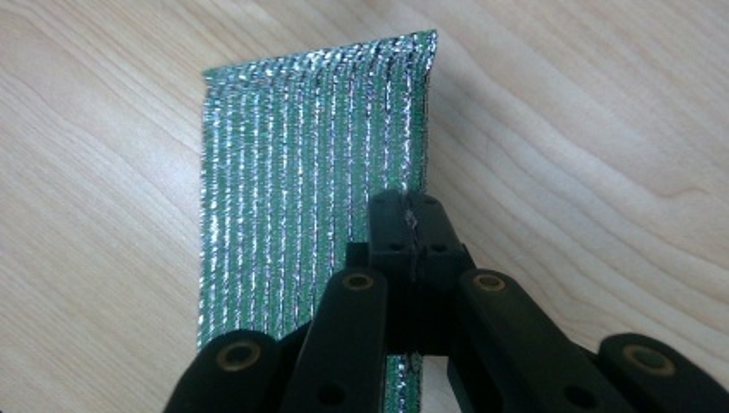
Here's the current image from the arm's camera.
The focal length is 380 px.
Depth of the surface at (214, 64) from the viewer?
a: 6.3 centimetres
b: 9.8 centimetres
c: 23.6 centimetres
d: 15.2 centimetres
Answer: d: 15.2 centimetres
Between the surface at (348, 310) and the surface at (539, 92), which is further from where the shot was taken?
a: the surface at (539, 92)
b: the surface at (348, 310)
Answer: a: the surface at (539, 92)
what is distance of the surface at (728, 298) to the camera
a: 66.1 centimetres
b: 31.6 centimetres
c: 7.2 centimetres
d: 15.1 centimetres
Answer: d: 15.1 centimetres
How far does the surface at (489, 164) lie from the point of view of this shot?
a: 15.1 centimetres
b: 7.1 centimetres
Answer: a: 15.1 centimetres
What is the Euclidean distance between the surface at (681, 289) and the surface at (348, 310)?
a: 3.8 centimetres
b: 15.8 centimetres
c: 7.8 centimetres
Answer: b: 15.8 centimetres
Tell me how far into the scene the surface at (681, 289) sits, measured from the camera.
a: 28.3 centimetres
b: 15.1 centimetres
Answer: b: 15.1 centimetres
how far away is the surface at (136, 293) from the camera in this shot
a: 2.0 centimetres
b: 3.9 centimetres
c: 7.8 centimetres
d: 15.5 centimetres
Answer: d: 15.5 centimetres
